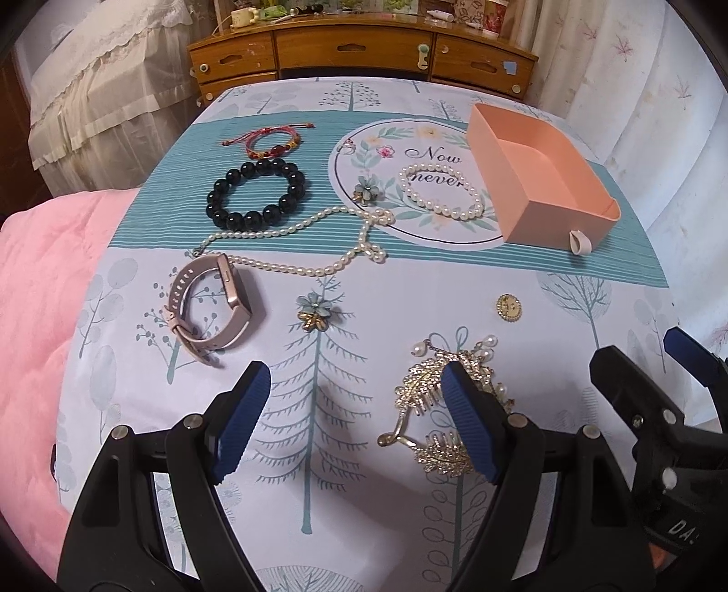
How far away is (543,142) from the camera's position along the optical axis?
26.7 cm

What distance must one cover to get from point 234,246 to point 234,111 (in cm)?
27.3

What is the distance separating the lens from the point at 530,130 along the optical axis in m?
0.263

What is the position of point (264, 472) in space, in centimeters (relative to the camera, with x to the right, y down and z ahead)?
(-5.2, 10.5, 12.5)

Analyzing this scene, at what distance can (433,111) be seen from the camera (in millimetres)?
316

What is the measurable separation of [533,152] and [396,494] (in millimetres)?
385

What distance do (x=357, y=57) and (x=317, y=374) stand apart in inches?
35.91

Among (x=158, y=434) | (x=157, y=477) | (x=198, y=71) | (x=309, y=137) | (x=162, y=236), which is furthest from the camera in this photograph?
(x=198, y=71)

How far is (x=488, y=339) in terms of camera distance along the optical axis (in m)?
0.162

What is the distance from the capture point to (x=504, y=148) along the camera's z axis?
0.898ft

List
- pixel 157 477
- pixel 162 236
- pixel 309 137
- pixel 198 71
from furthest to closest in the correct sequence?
pixel 198 71, pixel 309 137, pixel 162 236, pixel 157 477

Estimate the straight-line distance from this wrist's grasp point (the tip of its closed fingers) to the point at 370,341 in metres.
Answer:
0.036

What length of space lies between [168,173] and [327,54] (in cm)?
72.7

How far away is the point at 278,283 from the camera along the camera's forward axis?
18.4 centimetres

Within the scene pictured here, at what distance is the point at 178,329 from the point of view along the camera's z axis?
0.148m

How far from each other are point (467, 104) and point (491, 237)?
0.281 m

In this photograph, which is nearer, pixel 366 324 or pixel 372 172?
pixel 366 324

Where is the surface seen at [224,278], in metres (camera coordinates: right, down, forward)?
(-0.081, -0.005, 0.159)

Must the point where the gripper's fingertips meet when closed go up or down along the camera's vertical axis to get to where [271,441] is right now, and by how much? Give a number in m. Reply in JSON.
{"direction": "down", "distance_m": 0.053}

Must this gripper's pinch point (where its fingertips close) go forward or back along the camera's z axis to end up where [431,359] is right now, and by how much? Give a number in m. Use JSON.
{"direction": "forward", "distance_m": 0.027}

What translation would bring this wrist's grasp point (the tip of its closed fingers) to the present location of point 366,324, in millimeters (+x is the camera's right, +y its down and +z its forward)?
(6, -11, 40)

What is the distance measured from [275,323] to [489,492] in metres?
0.170

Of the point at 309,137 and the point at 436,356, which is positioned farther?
the point at 309,137

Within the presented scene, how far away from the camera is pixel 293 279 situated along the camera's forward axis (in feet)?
0.610

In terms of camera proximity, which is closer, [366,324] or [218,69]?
[366,324]

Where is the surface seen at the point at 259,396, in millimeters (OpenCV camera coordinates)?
(-38, 44, 100)

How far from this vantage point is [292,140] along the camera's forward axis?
0.260 meters
